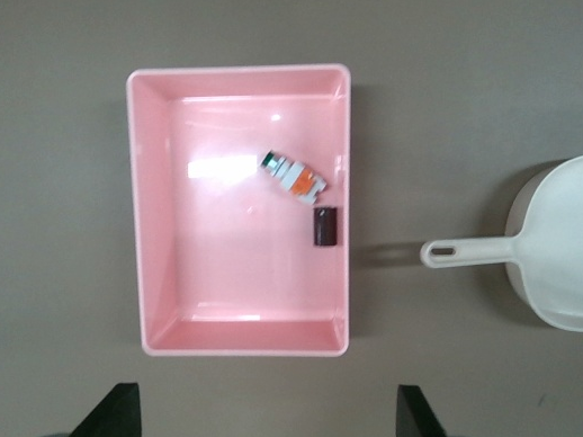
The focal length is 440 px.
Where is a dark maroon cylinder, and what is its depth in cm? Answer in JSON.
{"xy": [324, 225], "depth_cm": 55.5}
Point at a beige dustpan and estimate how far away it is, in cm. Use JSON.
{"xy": [567, 240], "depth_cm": 57.0}
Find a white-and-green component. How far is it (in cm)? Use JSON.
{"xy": [293, 177], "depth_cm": 56.2}
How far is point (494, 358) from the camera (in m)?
0.60
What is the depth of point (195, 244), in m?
0.59
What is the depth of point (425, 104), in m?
0.56
